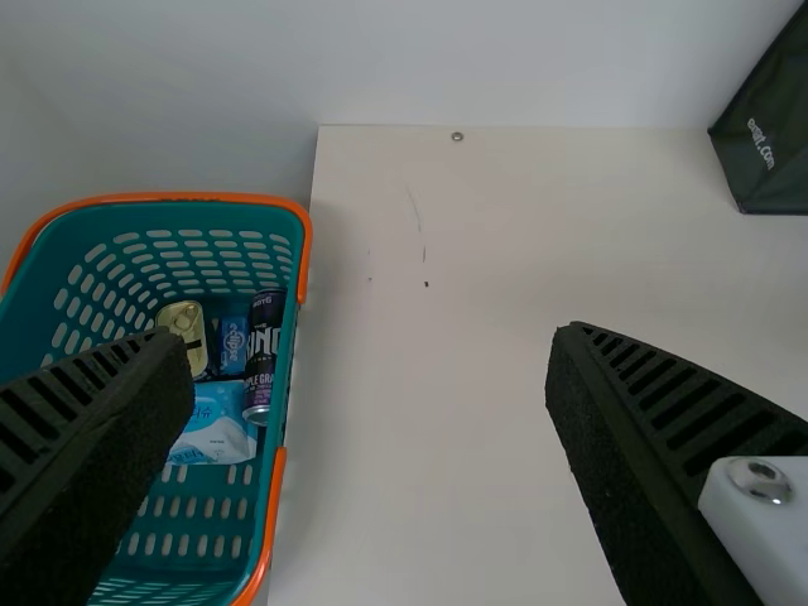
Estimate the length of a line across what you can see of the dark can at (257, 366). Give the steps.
Physical size ≈ 15.7 cm
Edge pixels: (250, 421), (269, 290)
Size in the image = √((269 - 250)² + (421 - 290)²) = 132 px
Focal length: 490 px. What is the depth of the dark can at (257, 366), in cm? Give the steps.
Depth = focal length · physical size / size in the image = 490 · 15.7 / 132 = 58.3 cm
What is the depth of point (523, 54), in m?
0.52
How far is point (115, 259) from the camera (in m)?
0.54
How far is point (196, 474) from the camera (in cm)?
54.9
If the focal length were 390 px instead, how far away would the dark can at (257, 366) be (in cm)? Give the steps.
Depth = focal length · physical size / size in the image = 390 · 15.7 / 132 = 46.4 cm
